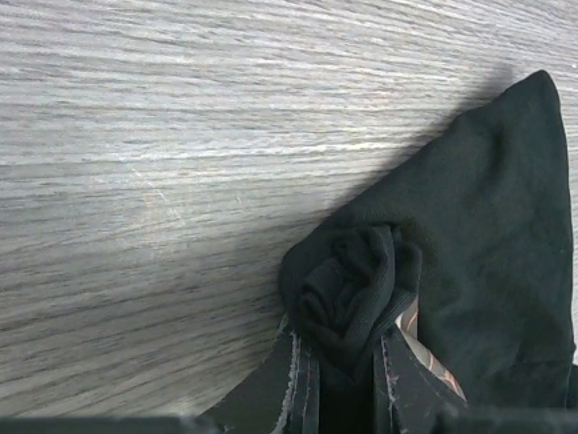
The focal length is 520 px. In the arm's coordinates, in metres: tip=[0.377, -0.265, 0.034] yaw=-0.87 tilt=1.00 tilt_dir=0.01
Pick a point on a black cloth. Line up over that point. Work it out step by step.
Black cloth: at (472, 216)
Where the gripper would land: (304, 318)
Offset right in the image ~ 0.080 m
Offset up in the image ~ 0.027 m
Image right, in the arm's axes = (cos(yaw), sin(yaw)) = (cos(-0.87), sin(-0.87)) = (0.645, -0.764)
Image up, in the arm's axes = (-sin(yaw), cos(yaw)) = (0.764, 0.645)
Move = offset right * image right + offset up * image up = 0.080 * (0.645, -0.764) + 0.027 * (0.764, 0.645) = (0.072, -0.044) m
New position = tip + move = (0.377, -0.265) + (0.072, -0.044) = (0.449, -0.309) m
Distance to move = sqrt(0.072**2 + (-0.044)**2) = 0.084 m
Lined up before the move (within 0.02 m)? 0.084 >= 0.02, so no
